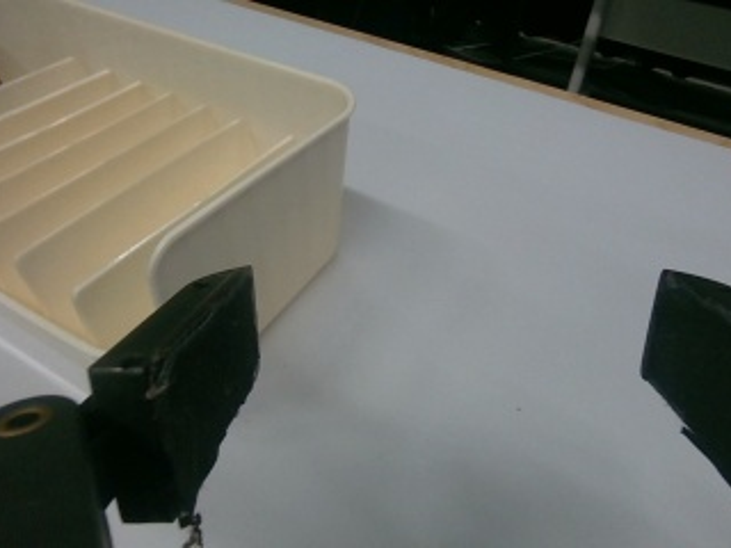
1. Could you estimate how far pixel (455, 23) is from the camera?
Approximately 180.6 cm.
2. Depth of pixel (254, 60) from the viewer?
Approximately 24.0 cm.
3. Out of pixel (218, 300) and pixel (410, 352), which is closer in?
Pixel (218, 300).
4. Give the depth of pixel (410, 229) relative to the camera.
Approximately 29.5 cm.
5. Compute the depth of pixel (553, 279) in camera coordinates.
Approximately 26.7 cm.
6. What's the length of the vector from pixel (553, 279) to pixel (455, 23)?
Approximately 181.1 cm.
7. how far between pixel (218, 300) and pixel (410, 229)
Approximately 22.2 cm.
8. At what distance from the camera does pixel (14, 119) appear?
Approximately 25.6 cm.
